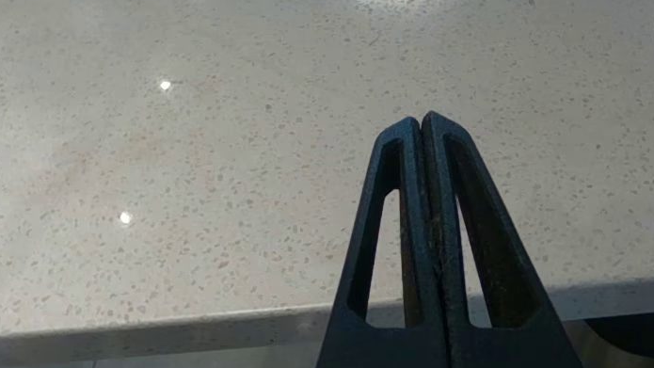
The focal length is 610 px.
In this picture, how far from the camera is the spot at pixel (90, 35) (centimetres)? 49.4 cm.
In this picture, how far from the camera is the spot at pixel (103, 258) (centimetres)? 35.0 cm.
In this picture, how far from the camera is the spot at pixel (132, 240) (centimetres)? 35.5 cm.
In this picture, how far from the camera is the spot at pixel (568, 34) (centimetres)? 40.1 cm.
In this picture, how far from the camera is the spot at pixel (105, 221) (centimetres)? 36.7 cm.
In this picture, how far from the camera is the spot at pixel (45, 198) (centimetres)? 38.7 cm.
